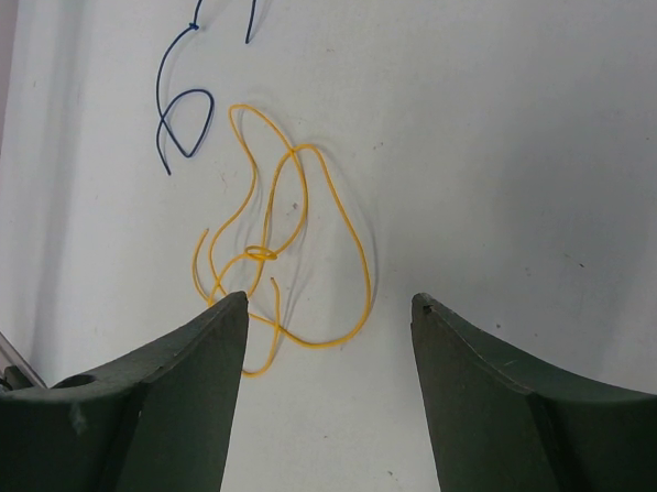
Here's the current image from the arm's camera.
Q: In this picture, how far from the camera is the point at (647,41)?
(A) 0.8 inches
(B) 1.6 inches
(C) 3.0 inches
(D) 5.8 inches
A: D
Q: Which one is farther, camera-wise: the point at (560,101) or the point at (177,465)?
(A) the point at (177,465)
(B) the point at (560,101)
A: B
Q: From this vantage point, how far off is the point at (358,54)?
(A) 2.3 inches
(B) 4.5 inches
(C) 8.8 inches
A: C
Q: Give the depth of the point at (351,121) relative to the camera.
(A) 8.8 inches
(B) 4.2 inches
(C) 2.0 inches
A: A
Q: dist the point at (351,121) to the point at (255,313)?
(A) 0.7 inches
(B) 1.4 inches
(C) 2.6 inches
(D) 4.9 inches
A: D
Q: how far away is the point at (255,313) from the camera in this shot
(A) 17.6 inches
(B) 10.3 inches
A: B
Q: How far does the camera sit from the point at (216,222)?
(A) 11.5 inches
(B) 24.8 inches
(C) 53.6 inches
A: A
